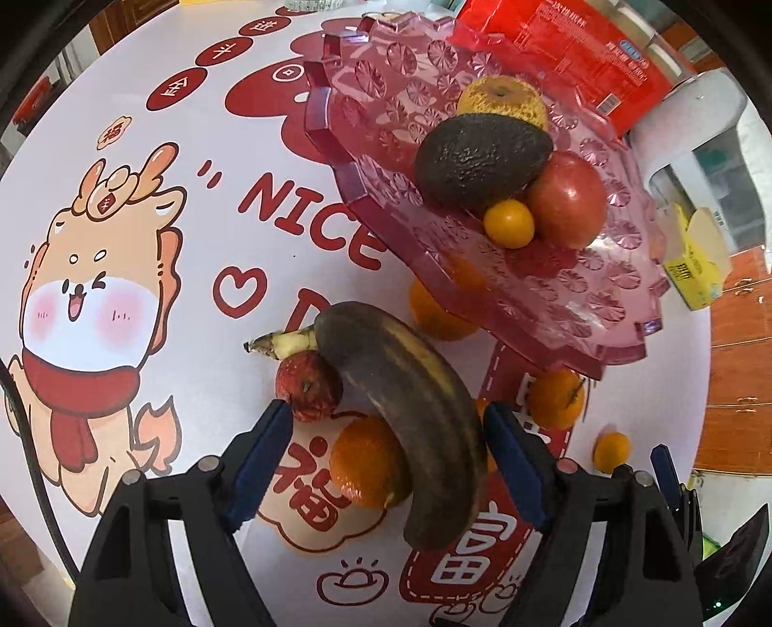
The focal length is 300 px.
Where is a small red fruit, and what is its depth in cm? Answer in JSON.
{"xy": [309, 384], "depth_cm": 12.3}
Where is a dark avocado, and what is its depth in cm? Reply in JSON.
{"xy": [478, 159], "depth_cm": 12.4}
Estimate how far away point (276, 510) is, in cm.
13.3
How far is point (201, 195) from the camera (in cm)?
14.5
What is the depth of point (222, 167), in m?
0.149
